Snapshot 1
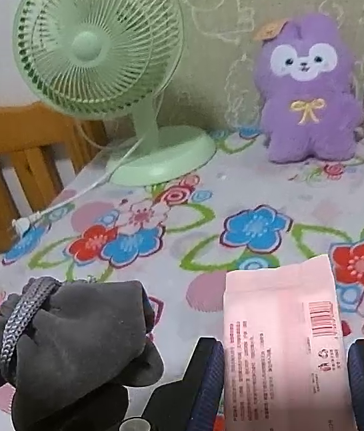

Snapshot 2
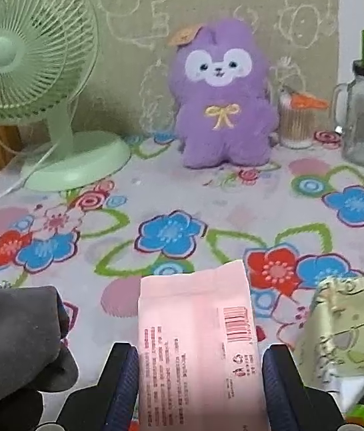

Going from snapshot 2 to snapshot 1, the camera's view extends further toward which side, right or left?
Left
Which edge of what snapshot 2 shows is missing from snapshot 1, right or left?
Right
